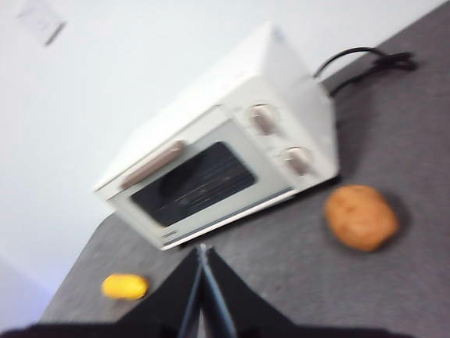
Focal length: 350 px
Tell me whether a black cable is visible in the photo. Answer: Yes, a black cable is visible at the upper right.
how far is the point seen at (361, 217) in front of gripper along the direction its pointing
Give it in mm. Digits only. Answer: 213
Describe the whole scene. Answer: A tilted, slightly blurry view shows a white toaster oven with a dark window and two knobs on a dark grey surface, with a white wall behind it. A round orange-brown object lies in front of it on the right, a small yellow object lies on the left, and a black cord is at the upper right. Dark gripper fingers reach in from the bottom edge.
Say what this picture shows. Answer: A white toaster oven sits on a dark grey surface with a round orange-brown object and a small yellow object nearby, seen from above a dark gripper.
